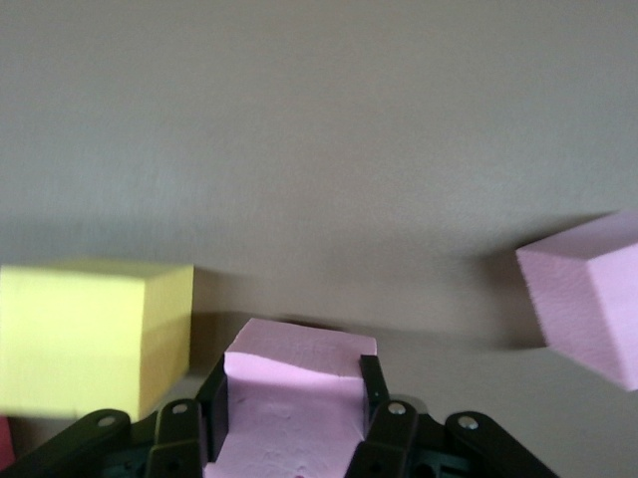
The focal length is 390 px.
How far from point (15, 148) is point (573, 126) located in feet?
1.028

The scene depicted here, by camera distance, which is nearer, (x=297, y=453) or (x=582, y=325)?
(x=297, y=453)

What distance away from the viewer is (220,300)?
21.9cm

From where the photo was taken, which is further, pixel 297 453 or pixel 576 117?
pixel 576 117

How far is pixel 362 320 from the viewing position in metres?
0.219

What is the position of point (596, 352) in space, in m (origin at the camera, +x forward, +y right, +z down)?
(0.173, 0.124, 0.049)

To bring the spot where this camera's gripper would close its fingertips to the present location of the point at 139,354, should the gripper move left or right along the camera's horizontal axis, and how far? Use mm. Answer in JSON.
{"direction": "left", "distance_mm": 66}

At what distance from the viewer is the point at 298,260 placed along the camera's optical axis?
218 millimetres

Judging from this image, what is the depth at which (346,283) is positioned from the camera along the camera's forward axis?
0.218 m

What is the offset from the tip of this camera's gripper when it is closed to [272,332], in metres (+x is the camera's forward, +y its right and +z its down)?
(0.001, -0.011, -0.024)

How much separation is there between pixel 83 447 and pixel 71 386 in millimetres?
81

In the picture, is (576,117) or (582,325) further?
(576,117)

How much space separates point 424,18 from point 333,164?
3.71 inches

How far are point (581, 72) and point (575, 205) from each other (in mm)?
73

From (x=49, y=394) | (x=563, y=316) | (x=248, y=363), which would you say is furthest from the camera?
(x=563, y=316)

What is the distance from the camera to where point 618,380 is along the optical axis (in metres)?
0.166

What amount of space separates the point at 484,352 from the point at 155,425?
177 mm

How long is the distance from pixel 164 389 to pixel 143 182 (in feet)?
0.369

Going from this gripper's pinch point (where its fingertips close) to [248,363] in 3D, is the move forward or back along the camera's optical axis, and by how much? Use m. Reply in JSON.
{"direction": "back", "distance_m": 0.031}

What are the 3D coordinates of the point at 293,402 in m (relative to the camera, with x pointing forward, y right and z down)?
(0.133, -0.010, 0.055)

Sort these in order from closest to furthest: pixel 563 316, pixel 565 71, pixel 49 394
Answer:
pixel 49 394, pixel 563 316, pixel 565 71

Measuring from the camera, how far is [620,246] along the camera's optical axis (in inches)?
6.38

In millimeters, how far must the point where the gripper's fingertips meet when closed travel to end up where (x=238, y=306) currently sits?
72

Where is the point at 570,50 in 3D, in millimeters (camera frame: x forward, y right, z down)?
(210, 136, -106)

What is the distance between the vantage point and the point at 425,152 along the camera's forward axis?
0.702 ft

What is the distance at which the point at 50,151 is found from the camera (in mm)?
217

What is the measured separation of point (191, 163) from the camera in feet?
0.709
